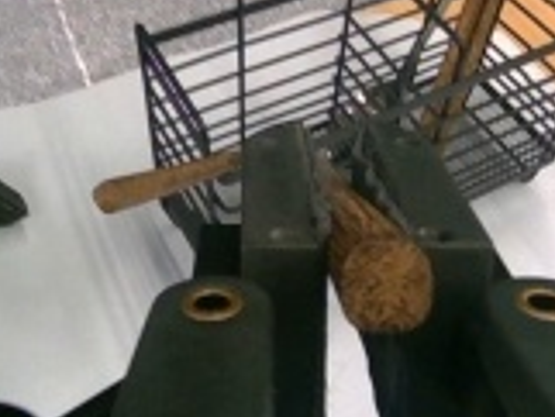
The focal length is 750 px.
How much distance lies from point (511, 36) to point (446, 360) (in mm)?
460

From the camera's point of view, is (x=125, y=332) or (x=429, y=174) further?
(x=125, y=332)

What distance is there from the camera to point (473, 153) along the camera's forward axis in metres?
0.44

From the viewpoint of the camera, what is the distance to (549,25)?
1.695ft

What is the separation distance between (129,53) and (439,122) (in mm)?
1103

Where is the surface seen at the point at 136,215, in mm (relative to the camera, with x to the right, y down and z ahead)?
(-76, 3, 405)

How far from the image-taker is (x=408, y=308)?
7.6cm

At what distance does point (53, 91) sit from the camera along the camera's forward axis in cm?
130.9

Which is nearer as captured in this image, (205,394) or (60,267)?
(205,394)

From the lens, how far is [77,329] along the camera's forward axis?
366 mm

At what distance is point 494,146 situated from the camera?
44.0 centimetres

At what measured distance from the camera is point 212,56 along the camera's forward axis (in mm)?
474

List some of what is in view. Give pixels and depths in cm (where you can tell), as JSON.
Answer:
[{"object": "basket", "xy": [398, 67]}, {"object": "wooden-handled utensil", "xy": [377, 260], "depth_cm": 7.6}]

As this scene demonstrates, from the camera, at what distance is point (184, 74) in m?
0.47

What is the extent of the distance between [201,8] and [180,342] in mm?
1459

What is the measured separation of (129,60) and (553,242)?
3.550 feet

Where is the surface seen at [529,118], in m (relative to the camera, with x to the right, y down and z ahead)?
(0.147, -0.053, 0.439)

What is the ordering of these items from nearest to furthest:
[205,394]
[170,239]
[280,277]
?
[205,394] → [280,277] → [170,239]
